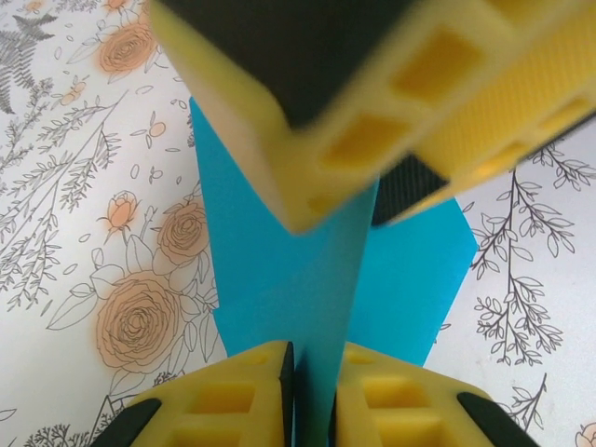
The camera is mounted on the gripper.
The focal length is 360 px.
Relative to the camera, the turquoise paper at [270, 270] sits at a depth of 13 cm.
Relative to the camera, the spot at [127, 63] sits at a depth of 22 cm.
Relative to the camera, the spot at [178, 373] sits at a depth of 14 cm.
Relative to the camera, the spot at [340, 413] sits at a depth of 6 cm.
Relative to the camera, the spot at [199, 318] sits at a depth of 14 cm.
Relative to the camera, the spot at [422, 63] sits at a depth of 4 cm.
